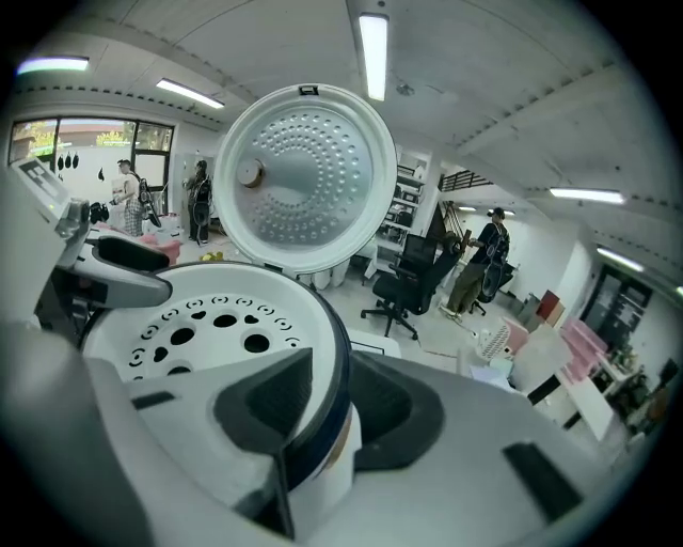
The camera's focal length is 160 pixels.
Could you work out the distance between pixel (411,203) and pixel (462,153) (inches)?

Approximately 63.2 inches.

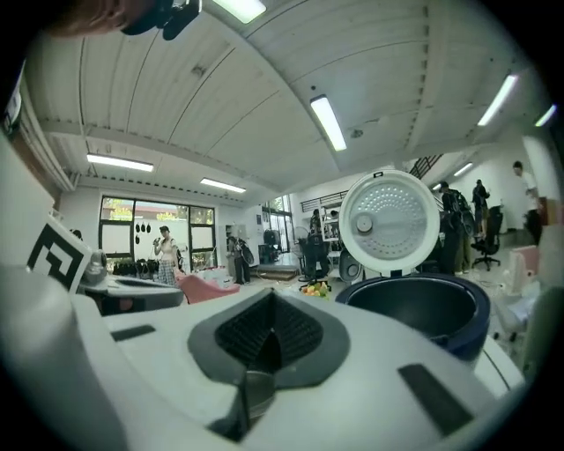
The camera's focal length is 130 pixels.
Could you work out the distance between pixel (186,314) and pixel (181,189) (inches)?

Approximately 174.9 inches.

